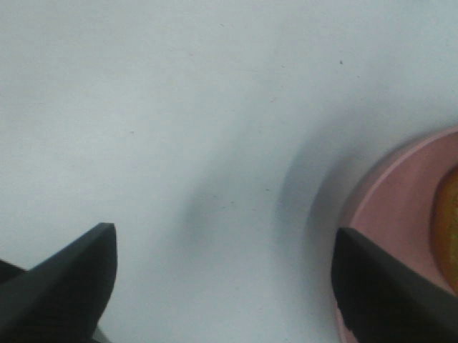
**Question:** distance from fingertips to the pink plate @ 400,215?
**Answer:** The fingertips are 162 mm from the pink plate @ 400,215.

